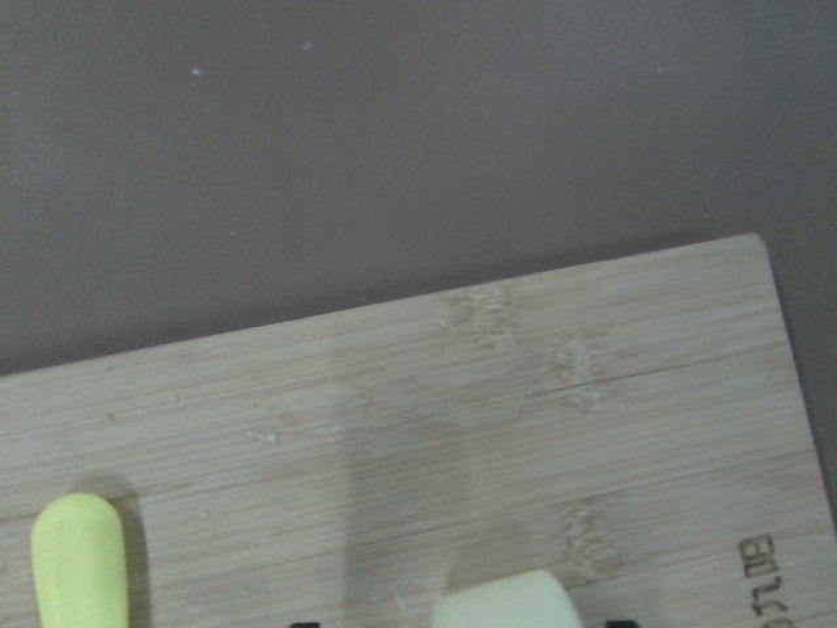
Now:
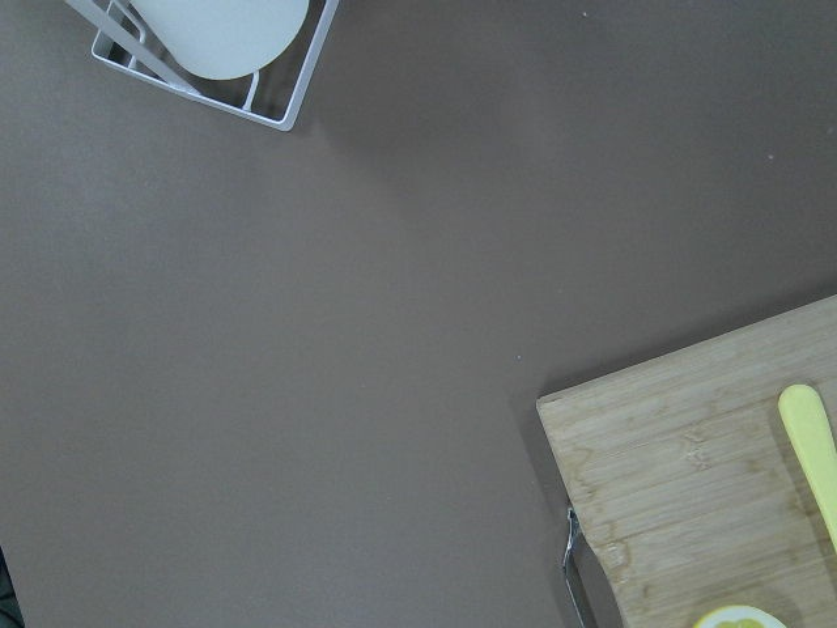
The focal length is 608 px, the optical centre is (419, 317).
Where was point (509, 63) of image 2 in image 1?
out of view
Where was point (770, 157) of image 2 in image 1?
[193, 73]
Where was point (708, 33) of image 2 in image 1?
out of view
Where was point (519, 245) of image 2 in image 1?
out of view
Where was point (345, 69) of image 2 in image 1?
out of view
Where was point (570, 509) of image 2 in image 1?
out of view
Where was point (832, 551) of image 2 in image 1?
out of view
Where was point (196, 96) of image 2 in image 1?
out of view
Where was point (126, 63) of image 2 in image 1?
out of view
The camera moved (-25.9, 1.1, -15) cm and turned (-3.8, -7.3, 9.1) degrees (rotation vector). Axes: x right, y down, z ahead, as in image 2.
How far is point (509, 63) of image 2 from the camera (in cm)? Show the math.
Match in image 1: out of view, so can't triangulate
Depth by eye ≈ 36.1 cm
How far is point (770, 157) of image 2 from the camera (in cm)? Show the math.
Match in image 1: (193, 73)
Lens distortion: small
With the camera's turn undone = (193, 73) rotated by (3.8, 7.3, -9.1) degrees = (235, 69)
Disparity in x = 235 - 770 = -535 px
Pixels from centre = 235 - 419 = -184 px
Depth = (focal length * move right - pixels from centre * move ahead) / disparity = (608 * (-25.9) - (-184) * (-15)) / (-535) = (-15747.2 - 2760) / (-535) = -18507.2 / (-535) = 34.6 cm
